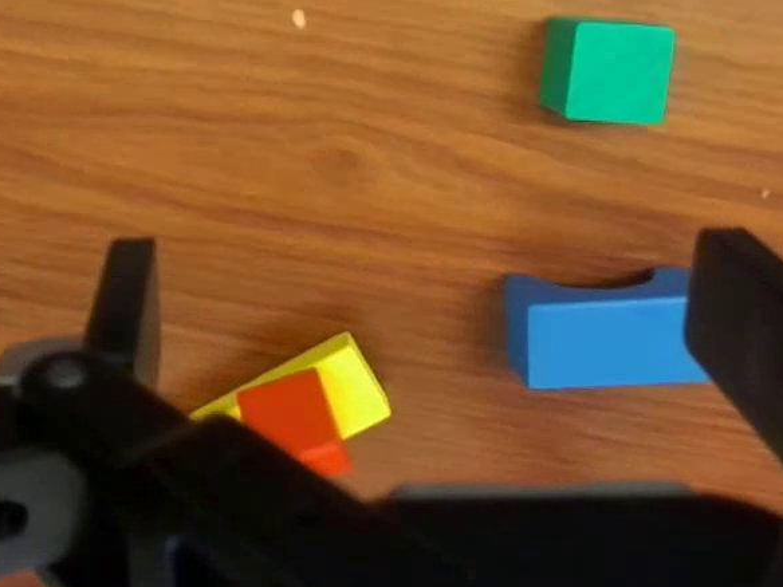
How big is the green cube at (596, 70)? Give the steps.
Real span ≈ 3.8 cm
Edge pixels: (543, 66), (669, 77)
Span in pixels = √((669 − 543)² + (77 − 66)²) = 126 px
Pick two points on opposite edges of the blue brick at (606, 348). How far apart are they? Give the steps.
Real span ≈ 3.3 cm
Edge pixels: (603, 288), (608, 386)
Span in pixels = √((608 − 603)² + (386 − 288)²) = 98 px
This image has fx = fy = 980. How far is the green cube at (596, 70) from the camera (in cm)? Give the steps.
Distance from the camera = focal length × real span ÷ span in pixels = 980 × 3.8 ÷ 126 = 29.6 cm
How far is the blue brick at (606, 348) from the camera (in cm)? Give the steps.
Distance from the camera = focal length × real span ÷ span in pixels = 980 × 3.3 ÷ 98 = 33.0 cm
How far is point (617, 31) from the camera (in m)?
0.305
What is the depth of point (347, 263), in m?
0.353
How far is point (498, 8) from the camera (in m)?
0.333
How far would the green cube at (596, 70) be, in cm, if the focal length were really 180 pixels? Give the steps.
Distance from the camera = focal length × real span ÷ span in pixels = 180 × 3.8 ÷ 126 = 5.4 cm
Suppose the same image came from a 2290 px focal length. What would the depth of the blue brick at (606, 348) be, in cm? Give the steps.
Distance from the camera = focal length × real span ÷ span in pixels = 2290 × 3.3 ÷ 98 = 77.1 cm
